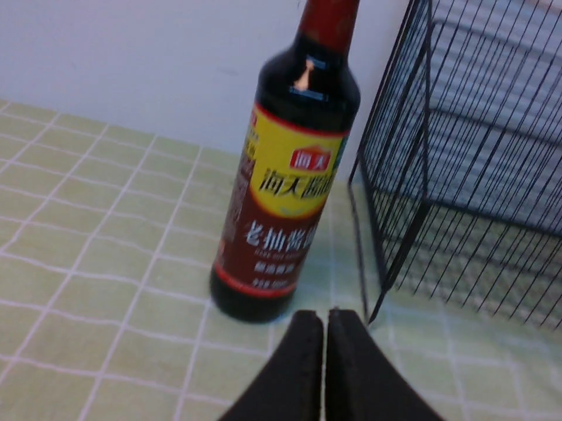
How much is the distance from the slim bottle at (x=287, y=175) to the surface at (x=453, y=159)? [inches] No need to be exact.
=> Around 13 inches
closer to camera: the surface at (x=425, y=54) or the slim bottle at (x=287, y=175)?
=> The slim bottle at (x=287, y=175)
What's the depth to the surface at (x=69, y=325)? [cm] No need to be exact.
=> Around 33 centimeters
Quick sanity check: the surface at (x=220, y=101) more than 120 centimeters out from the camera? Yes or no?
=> No
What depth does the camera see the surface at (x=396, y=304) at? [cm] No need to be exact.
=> Around 44 centimeters
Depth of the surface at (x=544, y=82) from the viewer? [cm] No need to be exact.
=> Around 54 centimeters
